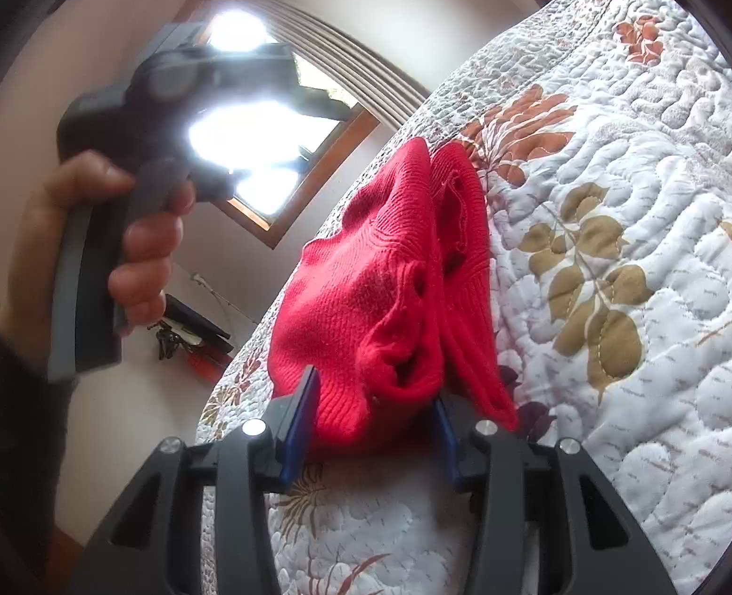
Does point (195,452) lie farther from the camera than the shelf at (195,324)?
nope
